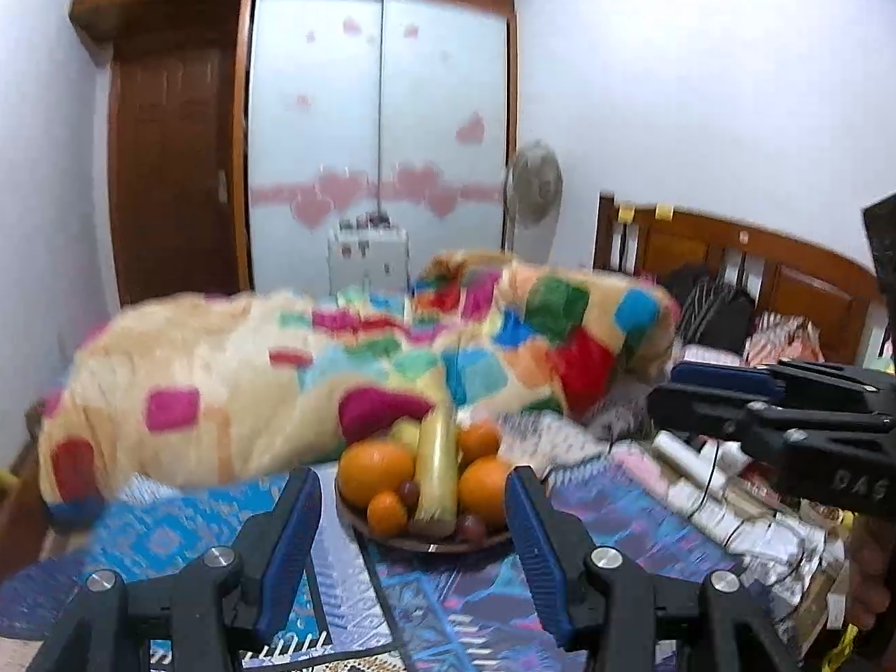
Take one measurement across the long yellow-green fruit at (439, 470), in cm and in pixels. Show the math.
Real size ≈ 3.4 cm
Endpoints: (416, 469), (457, 472)
Apparent size = √((457 − 416)² + (472 − 469)²) = 41 px
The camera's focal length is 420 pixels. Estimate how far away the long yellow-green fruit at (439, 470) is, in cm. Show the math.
Distance from the camera = focal length × real size / apparent size = 420 × 3.4 / 41 = 34.8 cm
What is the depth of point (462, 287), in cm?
114.5
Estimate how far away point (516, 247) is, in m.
2.198
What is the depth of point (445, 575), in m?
0.289
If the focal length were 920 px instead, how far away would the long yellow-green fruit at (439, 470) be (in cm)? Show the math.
Distance from the camera = focal length × real size / apparent size = 920 × 3.4 / 41 = 76.3 cm
